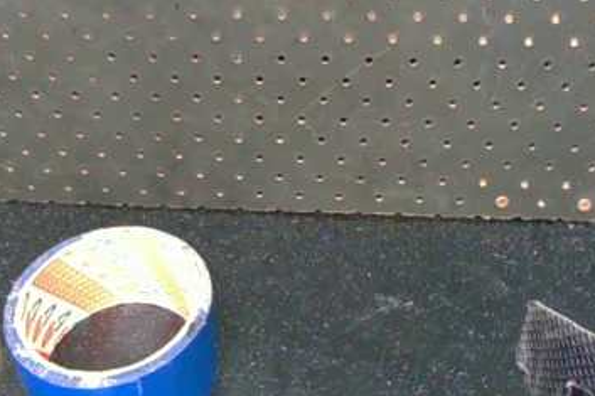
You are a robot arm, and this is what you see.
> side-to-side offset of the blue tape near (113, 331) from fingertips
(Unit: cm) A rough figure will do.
left 8 centimetres
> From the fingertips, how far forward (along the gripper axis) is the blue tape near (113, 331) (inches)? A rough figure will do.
5 inches
